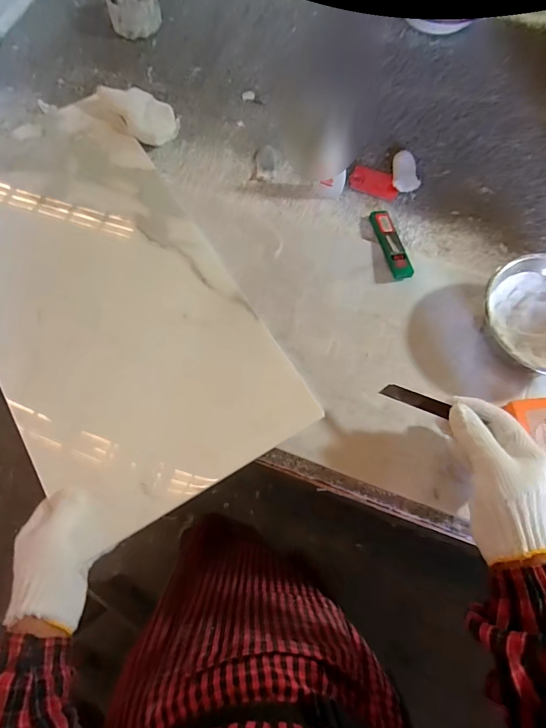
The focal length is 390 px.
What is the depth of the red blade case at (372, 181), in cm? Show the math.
Endpoints: (347, 177), (398, 192)
True span ≈ 7.4 cm
Span in pixels = sqrt((398 - 347)^2 + (192 - 177)^2) = 53 px
Depth = focal length * true span / span in pixels = 390 * 7.4 / 53 = 54.5 cm
